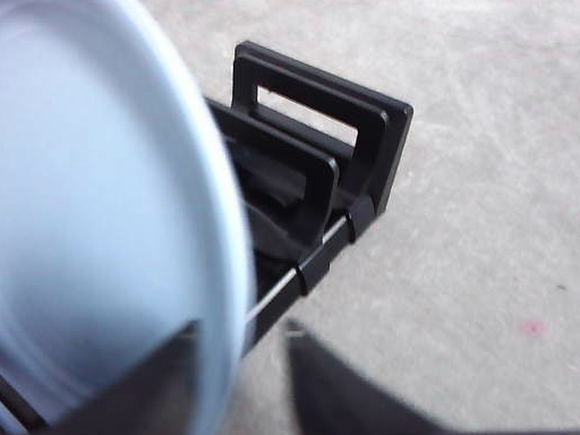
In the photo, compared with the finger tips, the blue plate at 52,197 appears higher.
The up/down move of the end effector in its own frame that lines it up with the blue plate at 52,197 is 2 cm up.
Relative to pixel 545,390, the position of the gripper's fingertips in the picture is higher.
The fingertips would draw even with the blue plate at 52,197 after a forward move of 6 cm.
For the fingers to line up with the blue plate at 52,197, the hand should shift 7 cm to the left.
